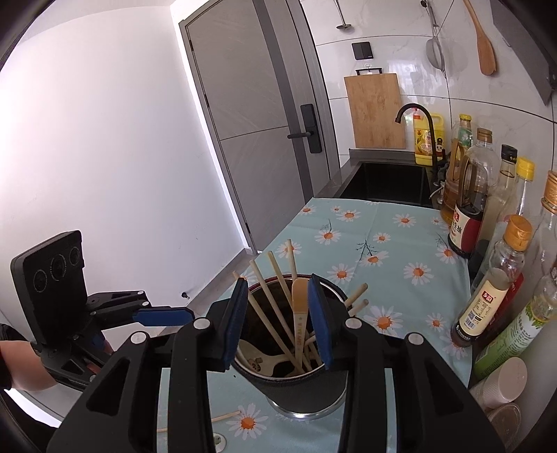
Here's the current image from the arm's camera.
Query: hey which is further back, point <203, 247> or point <426, 208>
Tell me briefly.
Result: Point <203, 247> lies farther out.
Query: What is the depth value of point <433, 344>? Tell me briefly.
Result: The camera is 0.215 meters from point <433, 344>.
Query: Of the two, point <132, 199> and point <428, 159>, which is closest to the camera? Tell me briefly.
Result: Point <428, 159> is closer.
Query: Tell me the distance between the camera and point <243, 195>. Tell me briefly.
Result: About 1.643 meters.
Query: Checking: how far is point <101, 245> from my camera right now? Tell me briefly.
Result: 0.978 meters or so.
Query: How far do you reckon point <433, 344> is from point <428, 159>? Tell me briefly.
Result: Around 0.808 meters.
